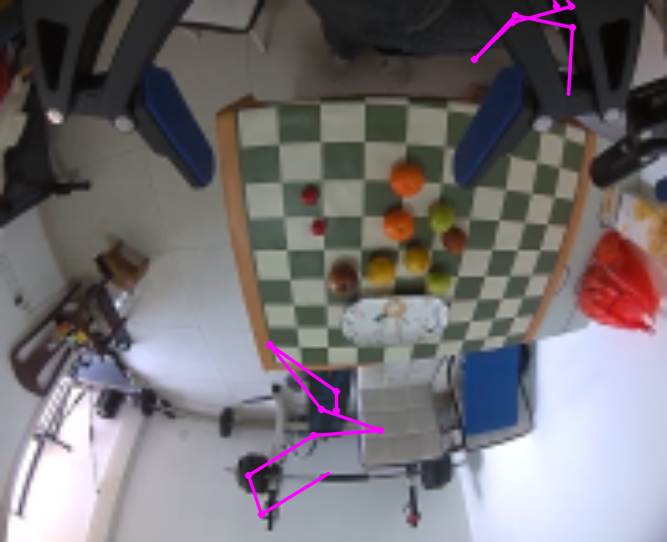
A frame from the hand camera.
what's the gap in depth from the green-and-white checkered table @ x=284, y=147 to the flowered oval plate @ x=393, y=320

23 centimetres

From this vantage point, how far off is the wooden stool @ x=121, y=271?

127 centimetres

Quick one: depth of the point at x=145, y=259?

144 centimetres

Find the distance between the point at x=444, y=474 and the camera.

149 centimetres

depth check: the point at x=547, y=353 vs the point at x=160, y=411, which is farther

the point at x=160, y=411

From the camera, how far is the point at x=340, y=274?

60 centimetres

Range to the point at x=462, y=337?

77 centimetres

